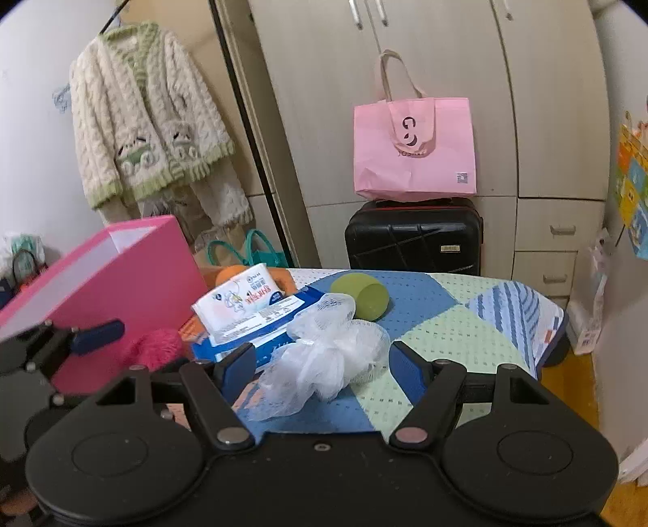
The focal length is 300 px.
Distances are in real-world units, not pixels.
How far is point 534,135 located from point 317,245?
0.844 m

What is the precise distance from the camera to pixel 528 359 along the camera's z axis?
184mm

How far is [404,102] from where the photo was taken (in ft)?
2.215

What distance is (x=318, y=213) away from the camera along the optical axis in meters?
1.034

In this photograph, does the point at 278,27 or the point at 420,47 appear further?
the point at 278,27

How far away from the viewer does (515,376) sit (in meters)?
0.075

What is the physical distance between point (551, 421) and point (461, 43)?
0.909m

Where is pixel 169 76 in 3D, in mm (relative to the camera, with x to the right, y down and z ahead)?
(-542, -731, 794)

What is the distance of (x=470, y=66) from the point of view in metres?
0.593

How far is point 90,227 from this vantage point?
3.872 feet

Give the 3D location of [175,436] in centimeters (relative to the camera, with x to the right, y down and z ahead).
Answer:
(-3.0, 3.3, 5.2)

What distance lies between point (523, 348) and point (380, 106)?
735mm

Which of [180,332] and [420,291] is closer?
[420,291]

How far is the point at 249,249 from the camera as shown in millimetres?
940

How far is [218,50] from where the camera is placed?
2.841 ft

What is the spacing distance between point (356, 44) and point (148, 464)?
37.34 inches

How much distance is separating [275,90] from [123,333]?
2.903 feet

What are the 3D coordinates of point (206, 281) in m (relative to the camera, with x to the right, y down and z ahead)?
(-0.156, 0.001, 0.389)

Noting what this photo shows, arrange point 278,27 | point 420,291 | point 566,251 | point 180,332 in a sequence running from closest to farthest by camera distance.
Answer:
point 420,291 < point 180,332 < point 278,27 < point 566,251

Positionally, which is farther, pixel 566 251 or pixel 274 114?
pixel 274 114

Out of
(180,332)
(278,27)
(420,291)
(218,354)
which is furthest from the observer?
(278,27)

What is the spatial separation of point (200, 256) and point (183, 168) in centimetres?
33.2

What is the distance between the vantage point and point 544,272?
853 mm
